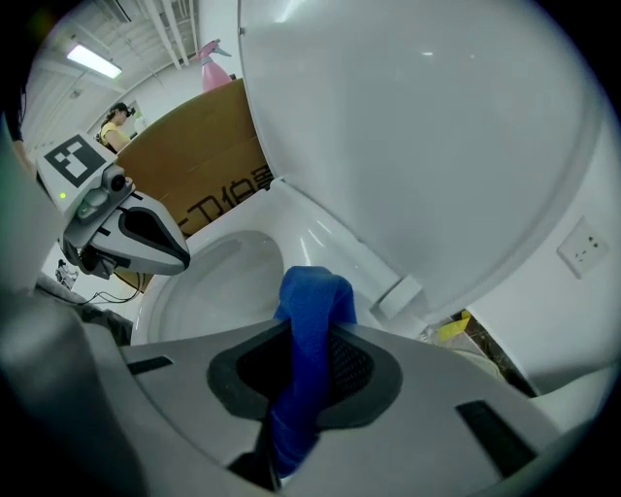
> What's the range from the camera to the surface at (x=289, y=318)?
I'd estimate 9.3 cm.
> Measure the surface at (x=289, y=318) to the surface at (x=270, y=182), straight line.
Looks like 33.4 cm.
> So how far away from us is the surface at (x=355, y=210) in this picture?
Its depth is about 14.2 cm.
